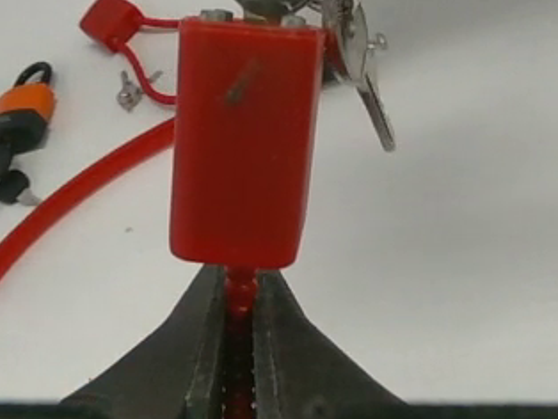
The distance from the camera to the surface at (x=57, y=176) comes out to 41.6 cm.
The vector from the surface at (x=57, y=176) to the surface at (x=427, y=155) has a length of 22.7 cm.
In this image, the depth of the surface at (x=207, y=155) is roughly 8.3 cm.
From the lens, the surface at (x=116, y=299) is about 34.6 cm away.
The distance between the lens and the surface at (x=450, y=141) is 31.0 cm.
